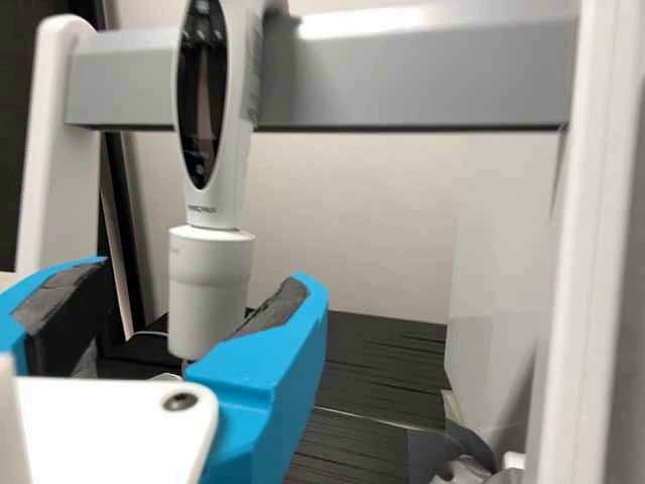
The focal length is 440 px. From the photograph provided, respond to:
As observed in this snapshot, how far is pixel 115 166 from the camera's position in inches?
39.70

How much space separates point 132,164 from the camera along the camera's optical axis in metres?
1.030

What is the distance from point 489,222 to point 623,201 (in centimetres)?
21.3

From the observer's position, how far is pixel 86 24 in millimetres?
259

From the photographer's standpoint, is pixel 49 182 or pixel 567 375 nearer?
pixel 567 375

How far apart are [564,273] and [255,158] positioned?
812 millimetres

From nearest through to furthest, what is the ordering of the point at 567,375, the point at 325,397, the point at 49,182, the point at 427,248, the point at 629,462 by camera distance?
1. the point at 567,375
2. the point at 629,462
3. the point at 49,182
4. the point at 325,397
5. the point at 427,248

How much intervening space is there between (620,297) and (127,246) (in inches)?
41.59

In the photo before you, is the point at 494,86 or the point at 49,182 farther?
the point at 49,182

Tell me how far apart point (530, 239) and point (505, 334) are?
0.269 feet

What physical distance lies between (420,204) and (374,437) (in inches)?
18.41

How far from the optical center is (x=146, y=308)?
3.729 feet

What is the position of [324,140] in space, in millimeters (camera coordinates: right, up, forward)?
(4, 201, 862)

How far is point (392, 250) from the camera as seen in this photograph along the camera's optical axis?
864 millimetres

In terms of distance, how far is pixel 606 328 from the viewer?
151 millimetres

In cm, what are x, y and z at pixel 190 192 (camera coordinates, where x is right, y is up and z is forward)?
(-5.5, 2.1, 18.4)

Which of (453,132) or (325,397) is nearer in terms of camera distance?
(453,132)

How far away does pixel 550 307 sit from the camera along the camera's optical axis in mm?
161

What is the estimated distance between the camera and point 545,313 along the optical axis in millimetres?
168

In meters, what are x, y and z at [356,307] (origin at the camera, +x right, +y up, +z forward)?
(0.072, -0.135, 0.918)

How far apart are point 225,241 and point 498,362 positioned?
0.246 m

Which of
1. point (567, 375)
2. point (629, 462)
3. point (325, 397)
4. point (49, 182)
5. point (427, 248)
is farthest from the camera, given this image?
point (427, 248)

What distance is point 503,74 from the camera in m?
0.167
